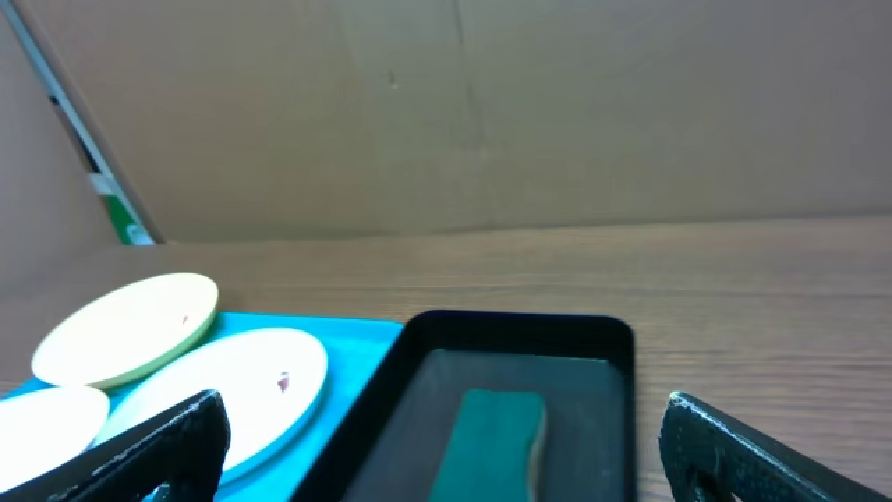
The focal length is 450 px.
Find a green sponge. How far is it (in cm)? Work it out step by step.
Position in the image: (488, 473)
Endpoints: (448, 442), (540, 455)
Apparent size = √((540 - 448)² + (455 - 442)²) = 93 px
True size ≈ 5.6 cm
Distance = focal length · true size / apparent size = 450 · 5.6 / 93 = 27.1 cm
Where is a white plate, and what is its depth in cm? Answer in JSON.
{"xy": [126, 335], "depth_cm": 53.3}
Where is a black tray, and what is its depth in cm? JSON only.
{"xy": [562, 356], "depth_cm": 37.6}
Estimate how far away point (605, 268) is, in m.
0.501
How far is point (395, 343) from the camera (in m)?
0.376
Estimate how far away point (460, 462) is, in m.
0.270
